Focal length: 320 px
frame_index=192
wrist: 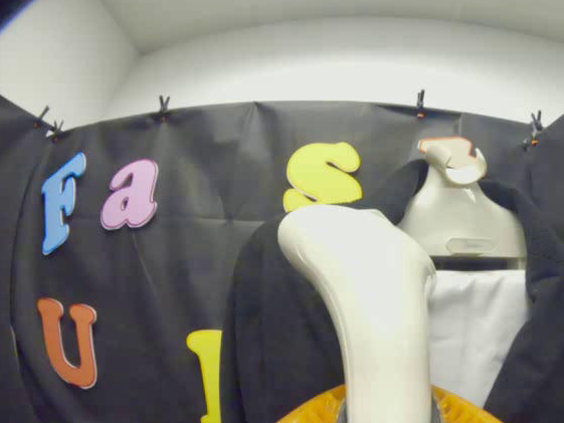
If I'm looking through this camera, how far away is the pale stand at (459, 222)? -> 274 millimeters.
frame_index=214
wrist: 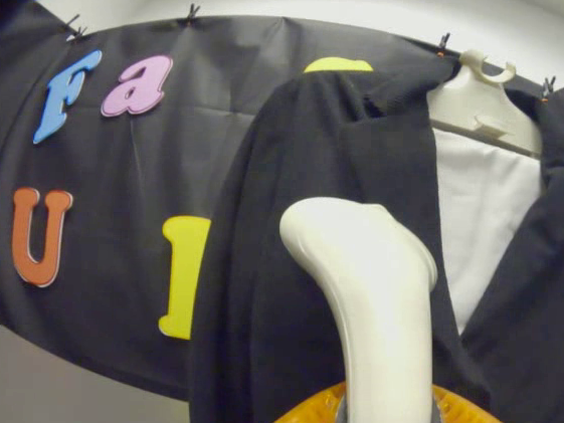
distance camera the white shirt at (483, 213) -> 229 millimeters.
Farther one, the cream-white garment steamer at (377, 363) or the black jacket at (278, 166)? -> The black jacket.
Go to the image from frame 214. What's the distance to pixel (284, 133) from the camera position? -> 263 millimeters.
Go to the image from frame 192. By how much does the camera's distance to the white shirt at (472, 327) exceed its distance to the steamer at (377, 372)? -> 118 millimeters.
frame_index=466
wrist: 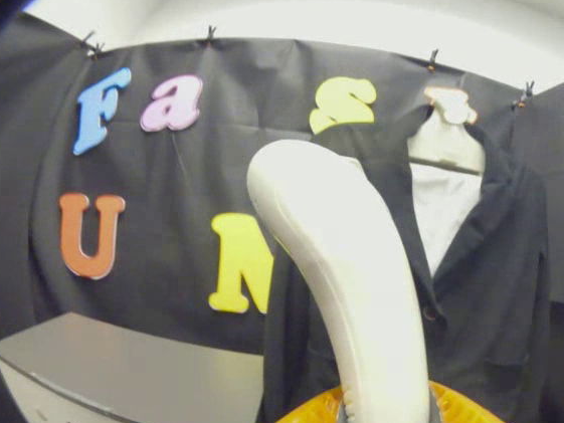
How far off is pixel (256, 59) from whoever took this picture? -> 712 millimeters.
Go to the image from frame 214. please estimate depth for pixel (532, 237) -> 200 millimeters.
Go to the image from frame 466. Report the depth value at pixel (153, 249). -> 664 millimeters.
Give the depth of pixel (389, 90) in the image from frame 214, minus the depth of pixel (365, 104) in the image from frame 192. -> -688 millimeters.
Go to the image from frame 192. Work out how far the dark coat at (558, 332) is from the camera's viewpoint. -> 172 millimeters.
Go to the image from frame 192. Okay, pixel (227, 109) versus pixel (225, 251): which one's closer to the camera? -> Pixel (225, 251).
